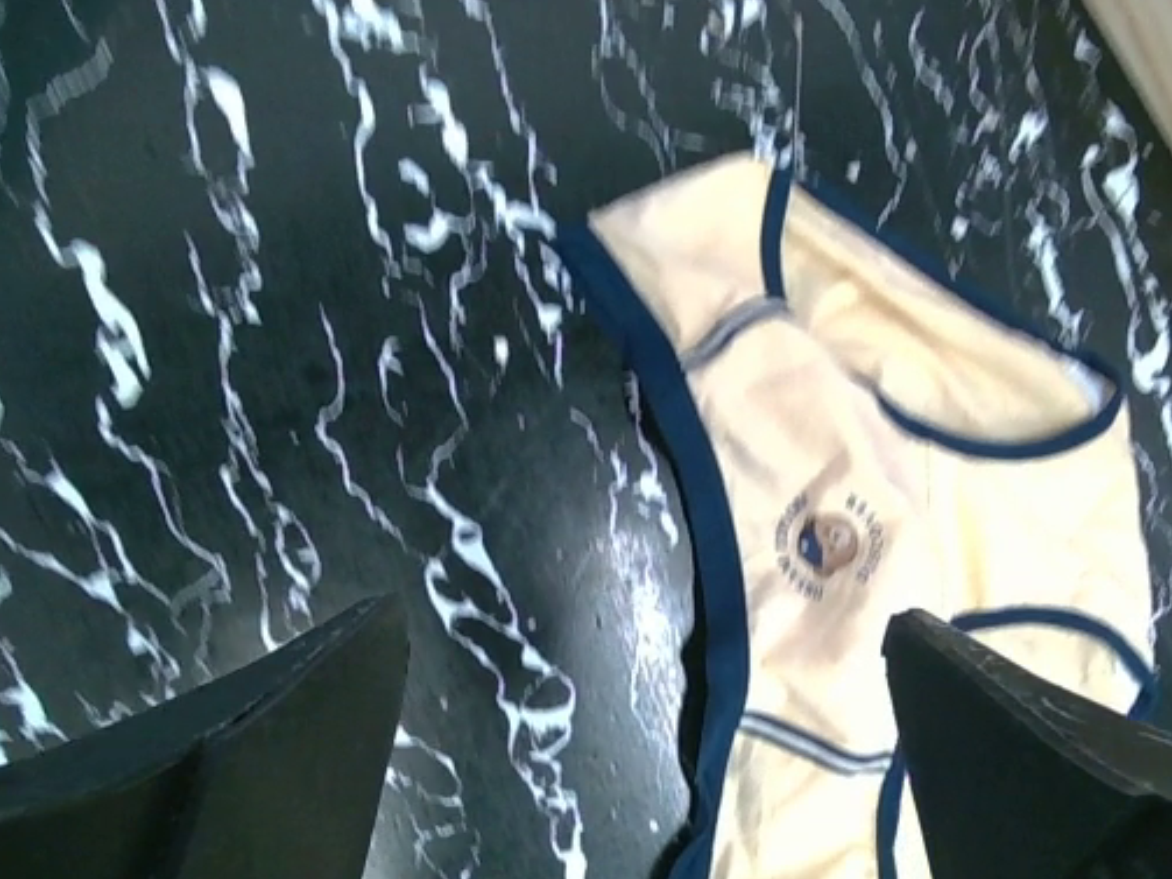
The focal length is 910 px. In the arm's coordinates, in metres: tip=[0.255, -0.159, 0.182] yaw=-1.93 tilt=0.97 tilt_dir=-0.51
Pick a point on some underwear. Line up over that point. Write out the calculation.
Underwear: pixel (884, 448)
Spot straight below the gripper: (545, 603)
Gap right in the image: about 0.113 m
Gap up in the image: about 0.055 m
Image right, in the arm's axes = (cos(yaw), sin(yaw)) = (cos(-1.93), sin(-1.93)) = (-0.352, -0.936)
Image up, in the arm's axes = (-sin(yaw), cos(yaw)) = (0.936, -0.352)
Move = gap right * image right + gap up * image up = 0.113 * (-0.352, -0.936) + 0.055 * (0.936, -0.352) = (0.012, -0.125) m
New position = tip + move = (0.255, -0.159) + (0.012, -0.125) = (0.267, -0.284) m
Length of the move = sqrt(0.012^2 + (-0.125)^2) = 0.126 m
Already lined up (within 0.02 m)? 0.126 >= 0.02, so no
